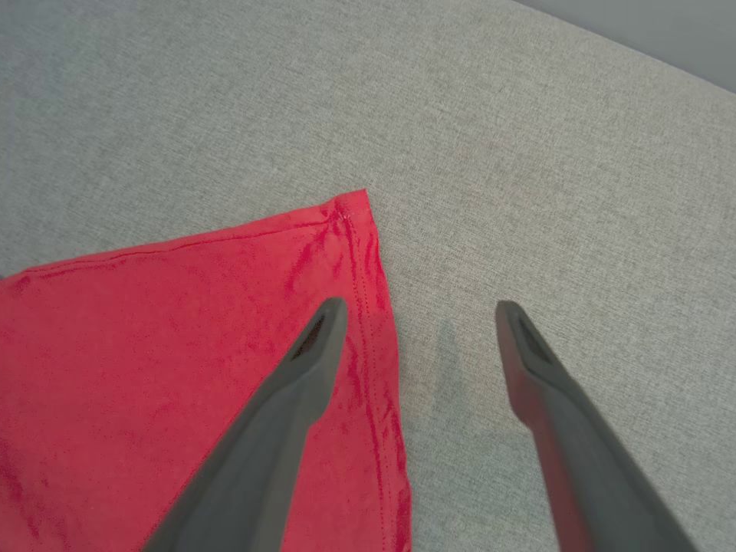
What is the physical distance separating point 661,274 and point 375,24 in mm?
230

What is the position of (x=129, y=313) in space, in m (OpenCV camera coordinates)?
(-0.127, 0.020, 0.212)

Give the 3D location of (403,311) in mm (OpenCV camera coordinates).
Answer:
(19, 19, 201)

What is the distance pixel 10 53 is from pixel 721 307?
0.459 m

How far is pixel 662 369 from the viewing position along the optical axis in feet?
0.615

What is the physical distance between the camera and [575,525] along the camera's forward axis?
0.181 feet

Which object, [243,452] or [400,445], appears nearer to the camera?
[243,452]

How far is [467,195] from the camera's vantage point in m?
0.210

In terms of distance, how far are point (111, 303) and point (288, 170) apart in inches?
4.69

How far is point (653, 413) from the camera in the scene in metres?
0.185

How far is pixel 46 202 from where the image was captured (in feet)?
0.745

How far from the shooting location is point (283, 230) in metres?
0.210

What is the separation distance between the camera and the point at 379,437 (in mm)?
191

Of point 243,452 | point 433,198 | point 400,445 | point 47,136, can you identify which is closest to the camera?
point 243,452

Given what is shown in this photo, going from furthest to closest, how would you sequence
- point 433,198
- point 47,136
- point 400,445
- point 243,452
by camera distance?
point 47,136 → point 433,198 → point 400,445 → point 243,452

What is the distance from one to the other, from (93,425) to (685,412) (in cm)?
31.3

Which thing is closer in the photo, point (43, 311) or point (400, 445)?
point (400, 445)

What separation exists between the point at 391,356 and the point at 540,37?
0.741 ft

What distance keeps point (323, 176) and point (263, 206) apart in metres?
0.037

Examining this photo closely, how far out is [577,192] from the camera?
0.207m

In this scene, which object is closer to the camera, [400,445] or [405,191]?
[400,445]

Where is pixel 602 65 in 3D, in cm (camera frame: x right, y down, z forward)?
(15.2, -13.8, 22.8)

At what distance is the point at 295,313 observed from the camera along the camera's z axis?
20.3cm
